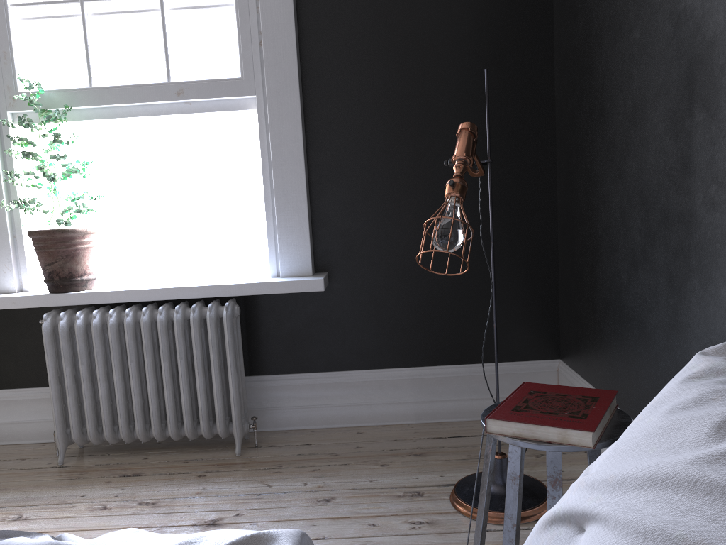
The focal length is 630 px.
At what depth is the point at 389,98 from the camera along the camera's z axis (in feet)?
11.4

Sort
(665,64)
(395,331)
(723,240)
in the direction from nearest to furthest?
(723,240)
(665,64)
(395,331)

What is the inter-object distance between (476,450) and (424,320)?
2.62ft

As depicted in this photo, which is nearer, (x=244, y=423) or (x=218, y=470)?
(x=218, y=470)

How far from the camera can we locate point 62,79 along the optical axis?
3.42 m

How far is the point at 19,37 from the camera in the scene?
3.39 meters

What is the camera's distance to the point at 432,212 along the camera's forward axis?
3.56 meters

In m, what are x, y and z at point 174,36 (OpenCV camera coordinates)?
(-1.02, -1.33, 3.38)

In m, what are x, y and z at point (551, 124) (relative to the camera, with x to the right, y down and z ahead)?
(1.04, -0.89, 3.48)

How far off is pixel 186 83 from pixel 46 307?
1534 millimetres

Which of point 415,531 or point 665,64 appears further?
point 415,531

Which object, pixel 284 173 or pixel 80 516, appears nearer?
pixel 80 516

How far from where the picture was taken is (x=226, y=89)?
3.38 metres

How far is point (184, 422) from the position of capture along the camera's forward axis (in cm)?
334

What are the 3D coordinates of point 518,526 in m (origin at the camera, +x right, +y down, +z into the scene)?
(0.51, 0.79, 2.05)

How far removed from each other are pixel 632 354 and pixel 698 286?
0.64m

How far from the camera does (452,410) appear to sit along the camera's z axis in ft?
12.0

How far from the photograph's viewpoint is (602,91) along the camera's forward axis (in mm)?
2760

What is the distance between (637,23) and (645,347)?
1235 mm

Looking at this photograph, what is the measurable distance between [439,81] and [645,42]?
133cm

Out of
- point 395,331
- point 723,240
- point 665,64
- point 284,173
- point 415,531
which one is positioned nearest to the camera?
point 723,240

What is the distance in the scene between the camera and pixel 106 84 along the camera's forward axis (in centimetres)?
342

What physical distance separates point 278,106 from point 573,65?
1.52 metres
